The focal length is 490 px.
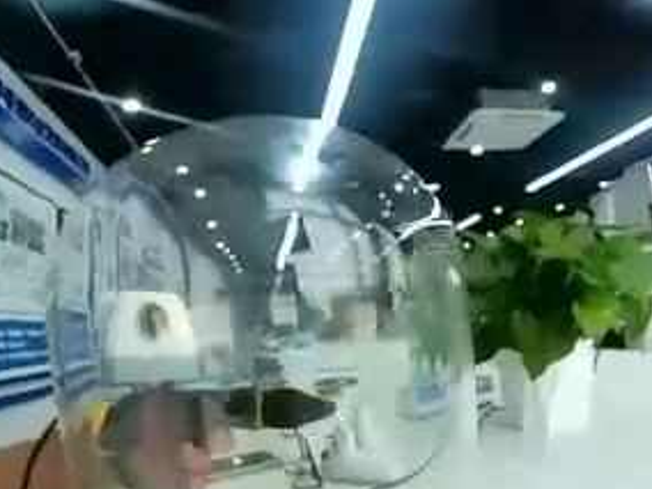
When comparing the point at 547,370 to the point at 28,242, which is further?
the point at 28,242

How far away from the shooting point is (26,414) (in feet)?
6.58

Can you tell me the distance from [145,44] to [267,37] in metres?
0.81

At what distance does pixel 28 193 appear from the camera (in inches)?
94.43

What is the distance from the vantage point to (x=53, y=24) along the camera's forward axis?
246.9 centimetres

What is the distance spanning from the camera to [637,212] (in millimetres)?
4049

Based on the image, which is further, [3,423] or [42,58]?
[42,58]

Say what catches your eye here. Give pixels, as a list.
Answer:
- clear glass dome cover (267, 315)

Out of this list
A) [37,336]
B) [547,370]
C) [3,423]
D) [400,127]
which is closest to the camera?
[547,370]

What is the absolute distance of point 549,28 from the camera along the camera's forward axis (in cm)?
292.3

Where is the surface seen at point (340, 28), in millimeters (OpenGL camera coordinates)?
(117, 1399, -2915)

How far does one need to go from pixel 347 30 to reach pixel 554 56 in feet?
5.59

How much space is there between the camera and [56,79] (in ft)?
9.33

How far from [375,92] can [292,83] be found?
2.402 ft

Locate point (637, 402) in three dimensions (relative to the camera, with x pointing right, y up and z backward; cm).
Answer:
(53.3, -24.5, -66.4)

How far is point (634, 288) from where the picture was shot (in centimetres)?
54.8

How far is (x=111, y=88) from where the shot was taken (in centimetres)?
329.6

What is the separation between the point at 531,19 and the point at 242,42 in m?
1.96
